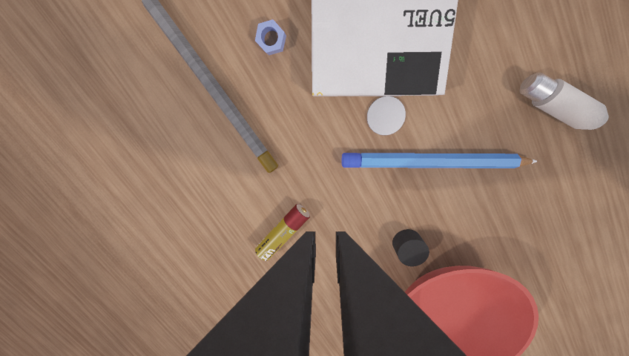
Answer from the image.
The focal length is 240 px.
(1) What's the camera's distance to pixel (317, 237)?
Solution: 7.6 in
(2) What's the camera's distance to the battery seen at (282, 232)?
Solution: 7.0 in
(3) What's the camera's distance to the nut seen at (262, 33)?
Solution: 5.8 in
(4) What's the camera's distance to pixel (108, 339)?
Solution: 9.3 in
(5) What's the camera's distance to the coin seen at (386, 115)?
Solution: 6.4 in
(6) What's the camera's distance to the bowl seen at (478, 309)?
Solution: 7.9 in
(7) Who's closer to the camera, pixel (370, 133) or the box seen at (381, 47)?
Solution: the box seen at (381, 47)
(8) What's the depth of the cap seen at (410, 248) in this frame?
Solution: 6.9 in
